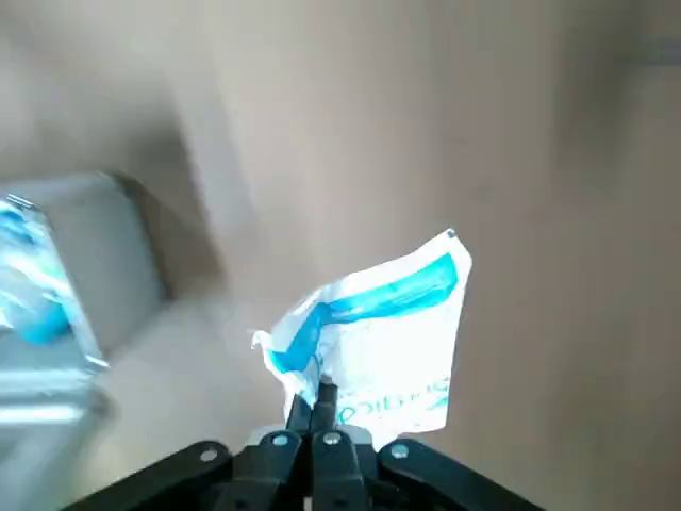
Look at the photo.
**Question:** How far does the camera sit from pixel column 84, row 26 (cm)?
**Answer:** 36.4

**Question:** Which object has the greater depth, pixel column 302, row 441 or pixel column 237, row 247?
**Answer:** pixel column 237, row 247

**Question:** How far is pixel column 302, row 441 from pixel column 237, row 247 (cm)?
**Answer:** 33.4

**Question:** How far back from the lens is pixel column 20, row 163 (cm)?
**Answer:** 42.1

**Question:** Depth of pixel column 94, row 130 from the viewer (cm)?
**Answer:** 39.8

